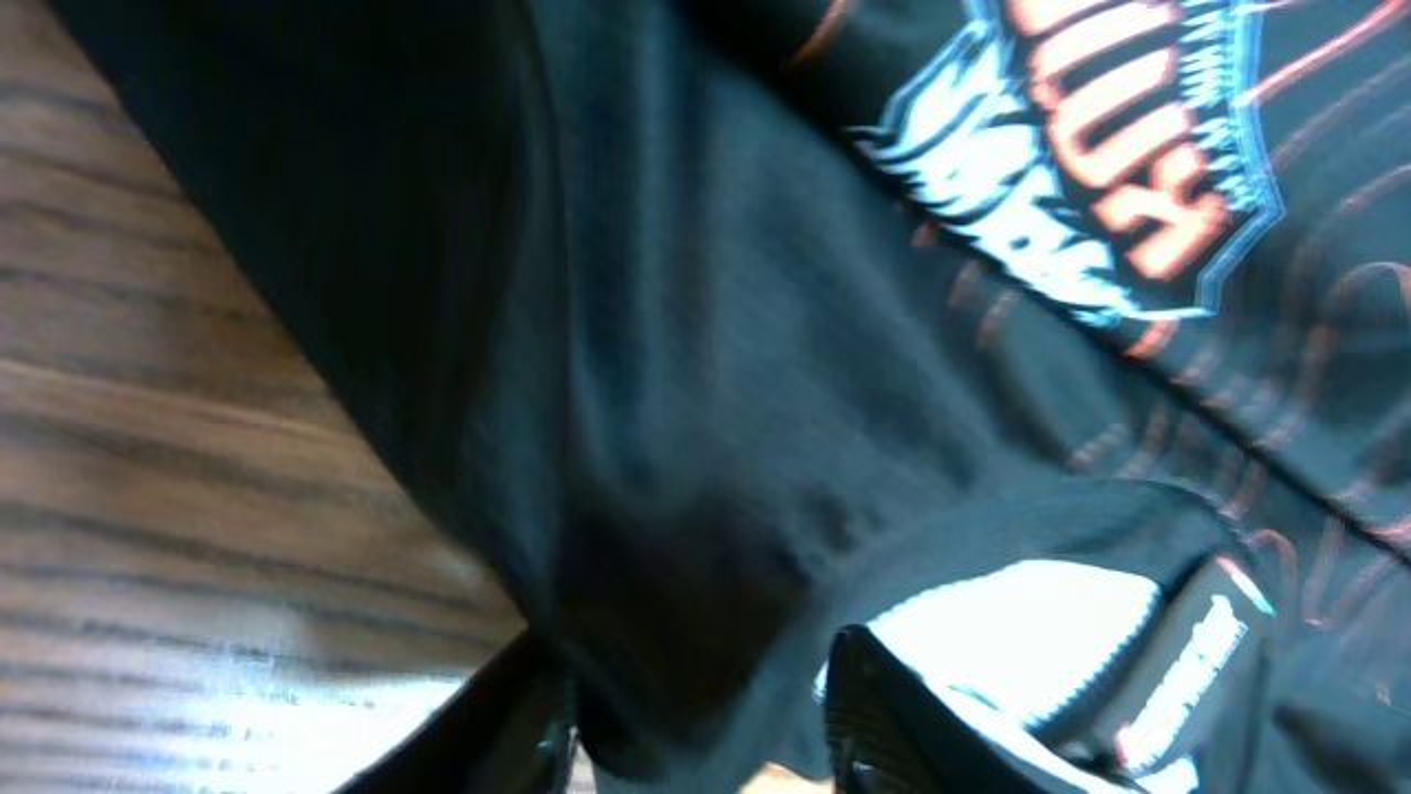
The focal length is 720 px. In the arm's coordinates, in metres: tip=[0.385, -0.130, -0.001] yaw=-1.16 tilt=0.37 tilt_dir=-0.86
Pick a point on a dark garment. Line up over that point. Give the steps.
Dark garment: pixel (702, 371)
Spot straight below the gripper: (682, 619)
Gap right in the picture ≈ 0.003 m
Gap up in the picture ≈ 0.036 m
Picture right, in the arm's axes = (cos(yaw), sin(yaw)) = (cos(-1.16), sin(-1.16)) = (0.399, -0.917)
Picture up, in the arm's axes = (-sin(yaw), cos(yaw)) = (0.917, 0.399)
Move = gap right × picture right + gap up × picture up = 0.003 × (0.399, -0.917) + 0.036 × (0.917, 0.399) = (0.034, 0.012) m
New position = tip + move = (0.385, -0.130) + (0.034, 0.012) = (0.419, -0.118) m
Distance to move = √(0.034² + 0.012²) = 0.036 m
Lined up before the move (within 0.02 m)? 0.036 ≥ 0.02, so no
